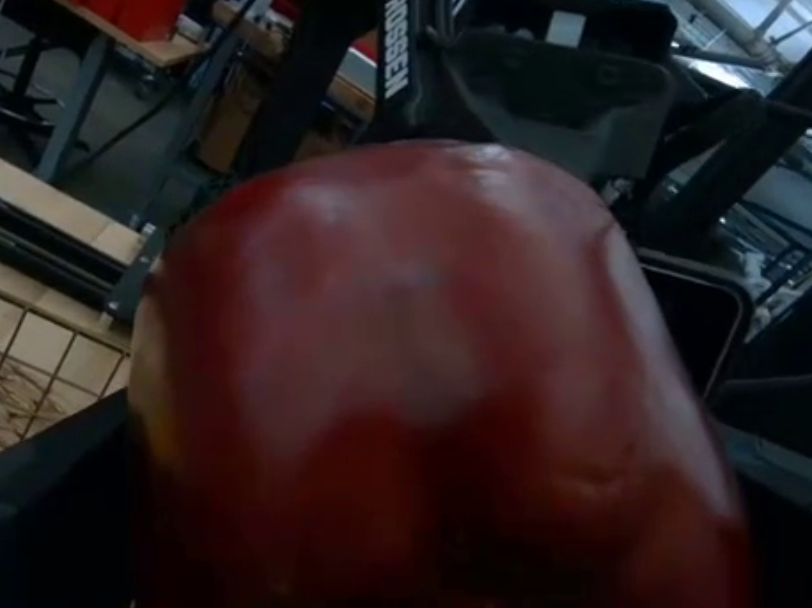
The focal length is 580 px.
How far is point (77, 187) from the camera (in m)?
2.375
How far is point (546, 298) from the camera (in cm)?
6.3
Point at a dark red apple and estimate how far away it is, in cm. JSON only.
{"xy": [417, 403], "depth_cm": 6.0}
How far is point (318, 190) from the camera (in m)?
0.071
